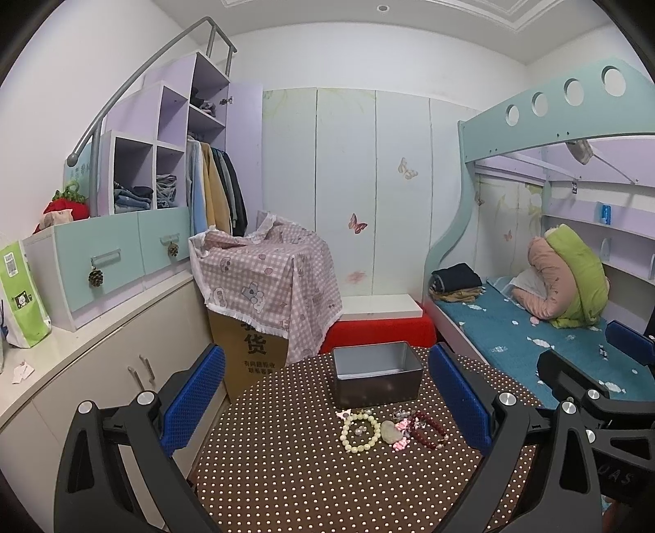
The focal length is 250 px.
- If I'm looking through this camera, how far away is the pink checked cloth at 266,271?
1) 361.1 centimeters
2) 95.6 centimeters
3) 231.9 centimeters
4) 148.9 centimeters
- 2
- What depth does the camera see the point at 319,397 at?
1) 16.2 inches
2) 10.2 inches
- 1
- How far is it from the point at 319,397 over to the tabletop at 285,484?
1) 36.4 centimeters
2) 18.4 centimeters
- 2
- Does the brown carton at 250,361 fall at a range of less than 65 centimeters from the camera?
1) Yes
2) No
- 2
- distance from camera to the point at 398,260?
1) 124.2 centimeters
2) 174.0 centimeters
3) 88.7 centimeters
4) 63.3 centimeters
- 2
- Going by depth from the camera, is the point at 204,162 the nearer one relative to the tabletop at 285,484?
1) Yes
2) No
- 2
